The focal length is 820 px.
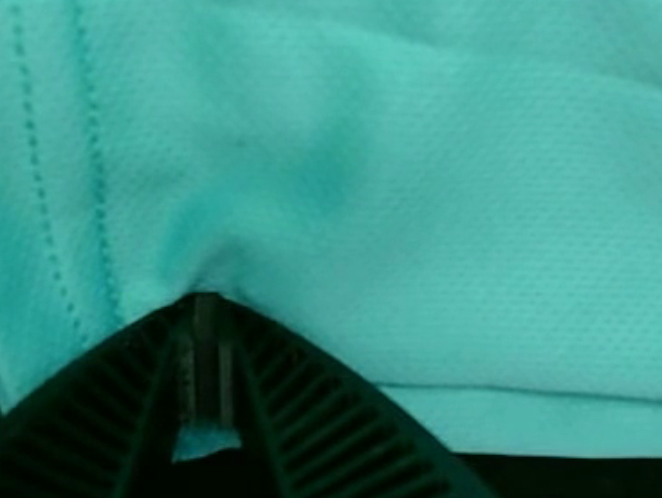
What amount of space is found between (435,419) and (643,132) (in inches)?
2.21

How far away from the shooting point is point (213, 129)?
0.117 m

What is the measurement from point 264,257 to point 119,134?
0.093ft

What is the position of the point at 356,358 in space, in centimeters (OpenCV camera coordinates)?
(0.4, 1.7, 13.1)

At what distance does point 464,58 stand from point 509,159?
1.7cm

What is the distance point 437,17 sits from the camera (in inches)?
4.48

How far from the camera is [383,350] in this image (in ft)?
0.427

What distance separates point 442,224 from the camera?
12.5 cm

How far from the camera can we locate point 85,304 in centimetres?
12.1

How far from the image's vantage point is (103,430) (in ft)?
0.315

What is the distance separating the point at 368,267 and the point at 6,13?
6.3cm

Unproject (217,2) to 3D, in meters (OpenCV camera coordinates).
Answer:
(-0.016, -0.034, 0.110)

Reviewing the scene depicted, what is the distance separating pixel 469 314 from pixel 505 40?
0.137ft

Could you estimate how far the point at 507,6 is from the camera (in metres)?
0.114

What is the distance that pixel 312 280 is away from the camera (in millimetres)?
126

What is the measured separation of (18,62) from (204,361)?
0.049 m

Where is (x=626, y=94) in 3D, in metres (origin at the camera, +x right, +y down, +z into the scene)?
(0.043, -0.023, 0.122)

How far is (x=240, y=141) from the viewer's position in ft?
0.387
